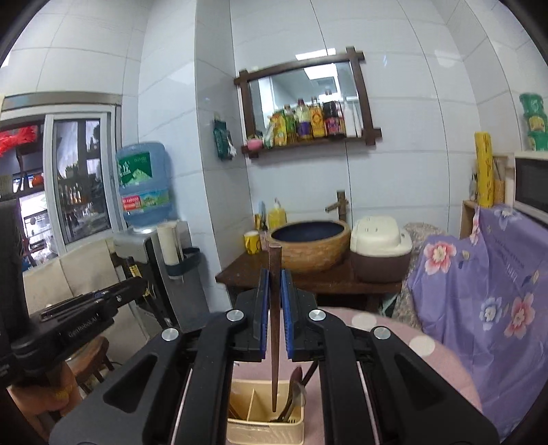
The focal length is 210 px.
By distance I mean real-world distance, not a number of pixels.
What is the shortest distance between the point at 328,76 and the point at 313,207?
2.511ft

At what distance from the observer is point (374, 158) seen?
3.209ft

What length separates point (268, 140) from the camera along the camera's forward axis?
1061mm

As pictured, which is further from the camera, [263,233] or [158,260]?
[263,233]

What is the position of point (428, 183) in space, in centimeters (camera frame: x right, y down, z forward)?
(82.4, -20.0, 89.5)

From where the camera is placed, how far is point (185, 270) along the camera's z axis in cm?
84.0

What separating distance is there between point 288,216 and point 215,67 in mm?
975

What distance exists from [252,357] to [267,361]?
45.3 cm

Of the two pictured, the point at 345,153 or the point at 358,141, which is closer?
the point at 358,141

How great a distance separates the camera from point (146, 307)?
91.3 centimetres

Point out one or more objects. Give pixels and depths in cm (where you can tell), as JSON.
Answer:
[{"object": "plain brown chopstick", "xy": [275, 260], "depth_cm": 11.7}, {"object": "purple floral cloth", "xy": [486, 298]}, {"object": "spoon", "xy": [295, 387], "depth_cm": 19.7}]

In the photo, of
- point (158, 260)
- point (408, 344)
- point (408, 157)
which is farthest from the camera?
point (408, 157)

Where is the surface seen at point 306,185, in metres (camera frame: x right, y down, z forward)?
(0.175, -0.199, 1.146)

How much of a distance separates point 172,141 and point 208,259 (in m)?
0.621

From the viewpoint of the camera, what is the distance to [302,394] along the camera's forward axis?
186mm

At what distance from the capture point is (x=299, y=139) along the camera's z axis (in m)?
1.018

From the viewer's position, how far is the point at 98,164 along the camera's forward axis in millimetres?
819

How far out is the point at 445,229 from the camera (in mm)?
908
